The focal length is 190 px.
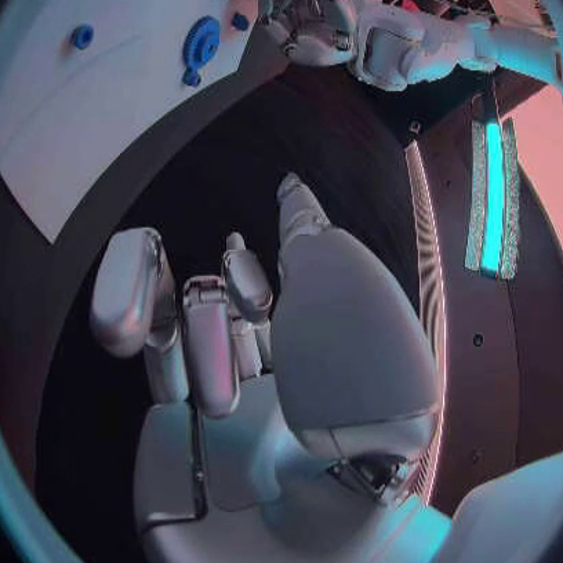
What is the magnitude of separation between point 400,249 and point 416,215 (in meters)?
0.605

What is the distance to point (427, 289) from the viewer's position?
1.180m

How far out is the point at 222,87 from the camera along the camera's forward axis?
0.917 feet

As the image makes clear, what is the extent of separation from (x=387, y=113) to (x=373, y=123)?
0.541 metres

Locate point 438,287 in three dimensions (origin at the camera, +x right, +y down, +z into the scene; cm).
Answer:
(116.9, 6.0, 110.3)

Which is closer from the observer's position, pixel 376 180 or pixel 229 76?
pixel 229 76

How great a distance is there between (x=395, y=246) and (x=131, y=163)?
1446mm

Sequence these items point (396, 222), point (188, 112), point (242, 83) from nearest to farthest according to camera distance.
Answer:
point (188, 112) < point (242, 83) < point (396, 222)

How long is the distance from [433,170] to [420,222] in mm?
580

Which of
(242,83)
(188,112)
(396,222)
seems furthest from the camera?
(396,222)

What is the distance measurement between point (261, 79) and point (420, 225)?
1703mm

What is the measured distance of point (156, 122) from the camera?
185mm

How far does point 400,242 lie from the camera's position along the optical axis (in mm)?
1245

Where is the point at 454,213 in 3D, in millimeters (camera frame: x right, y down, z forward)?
(1451, -432, 1106)

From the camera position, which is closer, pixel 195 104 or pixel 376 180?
pixel 195 104

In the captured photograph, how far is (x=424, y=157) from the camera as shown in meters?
1.607

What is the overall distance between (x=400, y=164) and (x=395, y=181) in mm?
475

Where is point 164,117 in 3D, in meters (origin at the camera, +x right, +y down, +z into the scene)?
(-0.170, -0.182, 0.196)

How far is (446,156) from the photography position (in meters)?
1.295

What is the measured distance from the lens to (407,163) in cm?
187.0

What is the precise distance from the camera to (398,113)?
1.773 meters

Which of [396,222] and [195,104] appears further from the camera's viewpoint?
[396,222]

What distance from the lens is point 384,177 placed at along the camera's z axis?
4.578 ft
